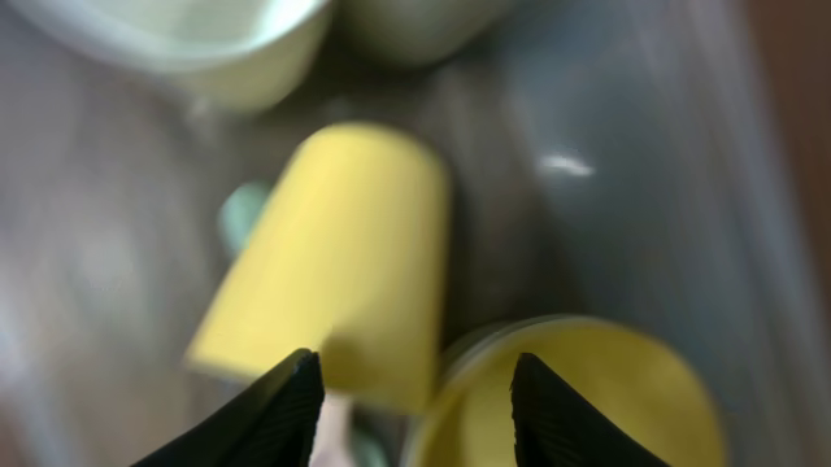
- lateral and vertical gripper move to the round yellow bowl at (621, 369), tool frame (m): right by 0.071 and down by 0.030
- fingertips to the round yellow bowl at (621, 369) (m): 0.086
